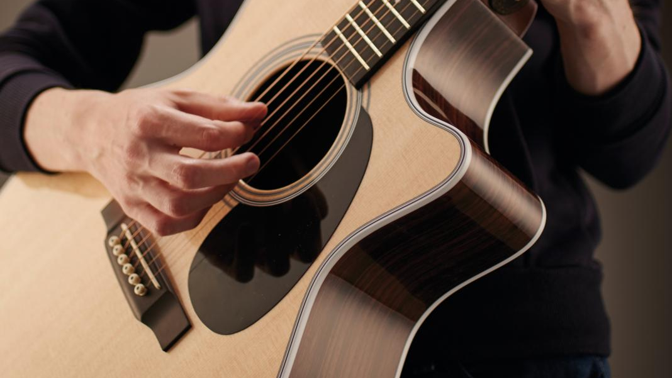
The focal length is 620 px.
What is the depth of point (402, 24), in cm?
44.0
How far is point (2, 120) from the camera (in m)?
0.587
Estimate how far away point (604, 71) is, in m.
0.496
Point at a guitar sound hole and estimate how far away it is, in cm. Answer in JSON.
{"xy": [297, 122], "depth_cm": 51.5}
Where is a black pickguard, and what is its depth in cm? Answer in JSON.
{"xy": [274, 244], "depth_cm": 44.5}
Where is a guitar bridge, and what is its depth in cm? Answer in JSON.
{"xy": [142, 277], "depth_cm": 49.7}
